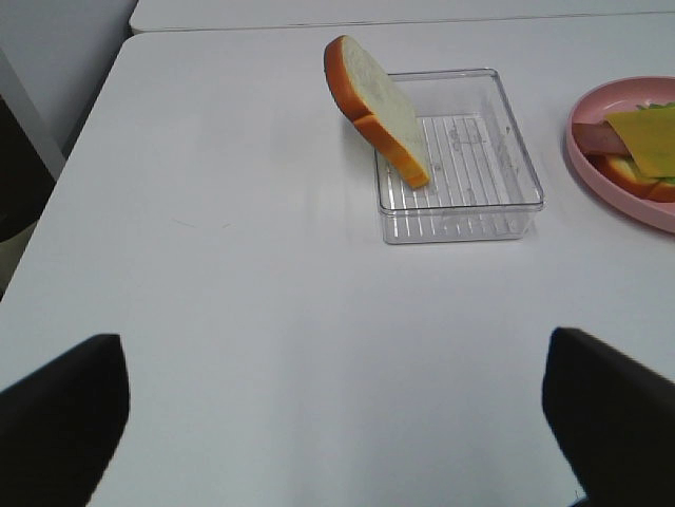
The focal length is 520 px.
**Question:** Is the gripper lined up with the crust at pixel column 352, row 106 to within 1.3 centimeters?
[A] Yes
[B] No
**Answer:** B

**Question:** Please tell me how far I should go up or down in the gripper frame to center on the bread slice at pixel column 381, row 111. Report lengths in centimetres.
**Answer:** up 0.9 centimeters

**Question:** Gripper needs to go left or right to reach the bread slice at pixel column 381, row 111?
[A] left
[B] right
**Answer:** B

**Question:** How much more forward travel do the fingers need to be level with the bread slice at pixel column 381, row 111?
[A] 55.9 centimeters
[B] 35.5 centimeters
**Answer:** B

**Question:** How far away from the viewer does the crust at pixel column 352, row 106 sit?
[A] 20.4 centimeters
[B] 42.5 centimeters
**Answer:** B

